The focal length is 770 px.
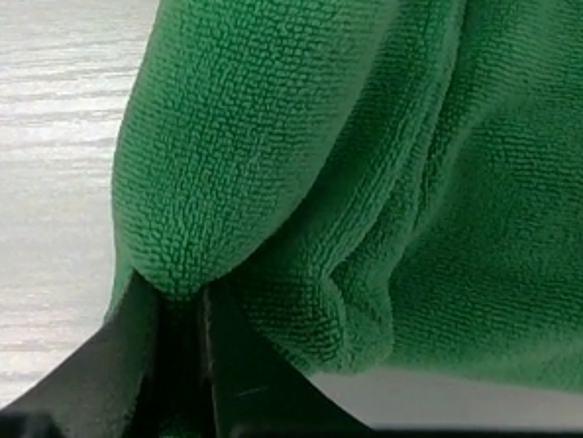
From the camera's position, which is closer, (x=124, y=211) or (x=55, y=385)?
(x=55, y=385)

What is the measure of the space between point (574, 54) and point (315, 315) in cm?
8.7

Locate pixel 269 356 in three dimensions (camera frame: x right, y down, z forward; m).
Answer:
(-0.003, 0.018, 0.100)

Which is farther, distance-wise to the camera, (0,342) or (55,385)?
(0,342)

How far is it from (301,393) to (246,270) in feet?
0.186

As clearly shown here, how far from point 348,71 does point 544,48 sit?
71 millimetres

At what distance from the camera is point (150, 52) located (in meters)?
0.129

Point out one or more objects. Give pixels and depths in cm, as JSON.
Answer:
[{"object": "green towel", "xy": [578, 65], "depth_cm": 18.1}]

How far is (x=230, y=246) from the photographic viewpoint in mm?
129

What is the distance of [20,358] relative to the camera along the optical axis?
18.9 cm

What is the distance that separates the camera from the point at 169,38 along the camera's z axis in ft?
0.411

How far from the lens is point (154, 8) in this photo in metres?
0.184

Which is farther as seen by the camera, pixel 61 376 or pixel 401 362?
pixel 401 362

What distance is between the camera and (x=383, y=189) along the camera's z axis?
0.158 metres

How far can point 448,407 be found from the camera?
19.9 centimetres

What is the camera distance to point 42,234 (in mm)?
187

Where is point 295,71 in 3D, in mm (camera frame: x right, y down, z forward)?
(0, -23, 122)
